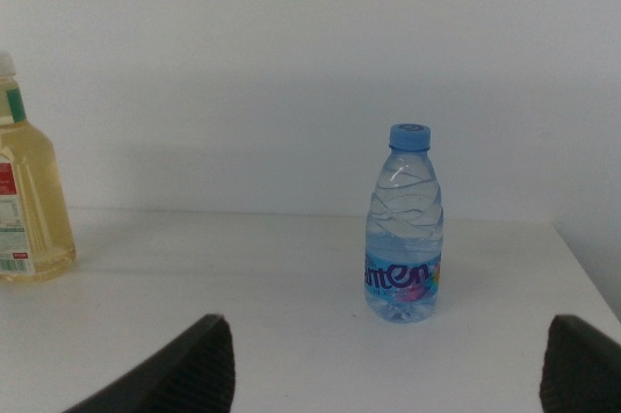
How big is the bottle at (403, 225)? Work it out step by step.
Real size ≈ 16.9 cm
Endpoints: (401, 322), (407, 125)
Size in the image = √((407 - 401)² + (322 - 125)²) = 197 px
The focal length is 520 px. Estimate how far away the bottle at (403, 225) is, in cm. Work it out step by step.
Distance from the camera = focal length × real size / size in the image = 520 × 16.9 / 197 = 44.6 cm
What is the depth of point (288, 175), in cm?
66.3
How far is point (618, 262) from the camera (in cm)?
69.2
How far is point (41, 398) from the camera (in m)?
0.361
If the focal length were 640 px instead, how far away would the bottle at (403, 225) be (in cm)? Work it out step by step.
Distance from the camera = focal length × real size / size in the image = 640 × 16.9 / 197 = 54.9 cm
